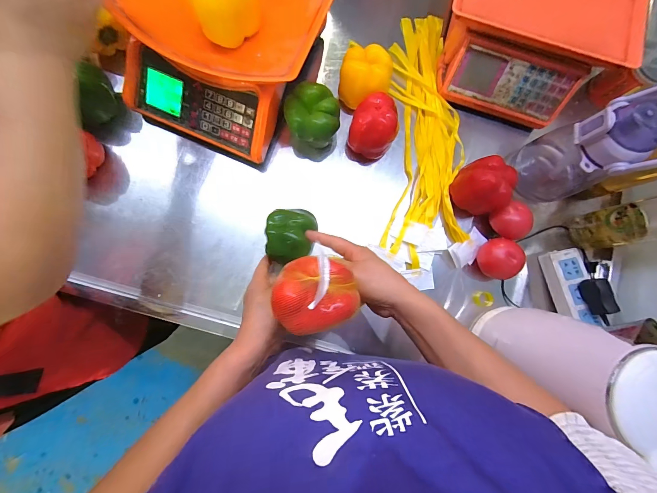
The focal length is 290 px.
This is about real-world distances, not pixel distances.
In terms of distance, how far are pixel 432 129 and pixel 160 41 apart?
45.0cm

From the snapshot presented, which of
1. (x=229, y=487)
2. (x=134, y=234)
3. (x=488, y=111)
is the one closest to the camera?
(x=229, y=487)

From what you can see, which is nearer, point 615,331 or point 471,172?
point 615,331

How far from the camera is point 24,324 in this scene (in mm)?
381

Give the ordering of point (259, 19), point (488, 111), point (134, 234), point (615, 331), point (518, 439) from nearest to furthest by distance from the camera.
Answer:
point (518, 439) → point (615, 331) → point (259, 19) → point (134, 234) → point (488, 111)

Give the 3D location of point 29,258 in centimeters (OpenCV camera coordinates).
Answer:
(-27.3, 1.1, 26.5)

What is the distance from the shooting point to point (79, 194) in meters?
0.325

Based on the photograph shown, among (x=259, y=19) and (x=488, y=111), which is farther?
(x=488, y=111)

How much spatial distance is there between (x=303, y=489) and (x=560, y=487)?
0.452 ft

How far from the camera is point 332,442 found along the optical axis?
18.3 centimetres

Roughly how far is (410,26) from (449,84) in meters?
0.159

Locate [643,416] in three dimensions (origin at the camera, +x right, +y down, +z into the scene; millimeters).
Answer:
(306, 165, 282)

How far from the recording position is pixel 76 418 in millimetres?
1219

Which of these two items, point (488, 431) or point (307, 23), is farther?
point (307, 23)

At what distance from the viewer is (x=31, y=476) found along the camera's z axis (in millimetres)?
1226

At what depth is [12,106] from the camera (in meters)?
0.268

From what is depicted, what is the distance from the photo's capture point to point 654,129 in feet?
1.207

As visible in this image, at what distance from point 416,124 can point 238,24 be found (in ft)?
1.096

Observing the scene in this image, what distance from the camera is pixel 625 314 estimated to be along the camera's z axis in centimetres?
52.5

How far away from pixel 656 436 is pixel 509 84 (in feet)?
1.703

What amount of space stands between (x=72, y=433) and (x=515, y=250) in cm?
177.3

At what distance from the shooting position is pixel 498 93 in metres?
0.517

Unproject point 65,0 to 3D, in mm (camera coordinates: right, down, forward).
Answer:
(-255, -239, 281)
